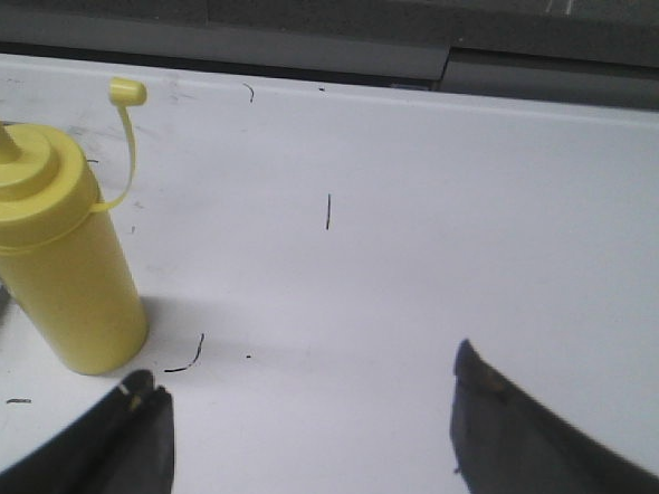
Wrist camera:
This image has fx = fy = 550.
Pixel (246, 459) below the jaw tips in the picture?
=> Yes.
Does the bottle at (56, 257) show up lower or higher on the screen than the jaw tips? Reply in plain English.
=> In the picture, the bottle at (56, 257) appears higher than the jaw tips.
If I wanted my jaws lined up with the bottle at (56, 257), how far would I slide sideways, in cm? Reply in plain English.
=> Measured sideways from the fingers, the position of the bottle at (56, 257) is 11.4 centimetres to the left.
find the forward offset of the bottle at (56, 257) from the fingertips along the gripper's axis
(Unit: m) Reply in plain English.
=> The remaining forward travel before the fingers are even with the bottle at (56, 257) is 0.142 metres.
